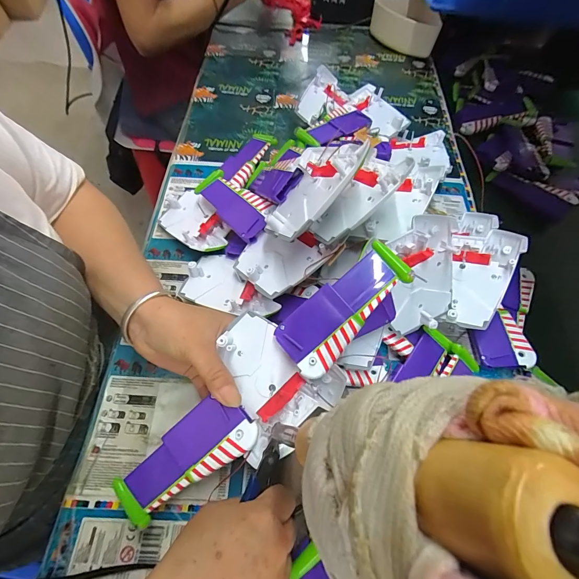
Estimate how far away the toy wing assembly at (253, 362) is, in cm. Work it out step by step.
Edges: (121, 506), (384, 243)
Physical size ~ 31.5 cm
Size in the image = sqrt((384 - 121)**2 + (506 - 243)**2) = 372 px
Focal length ~ 310 px
Depth = focal length * physical size / size in the image = 310 * 31.5 / 372 = 26.2 cm
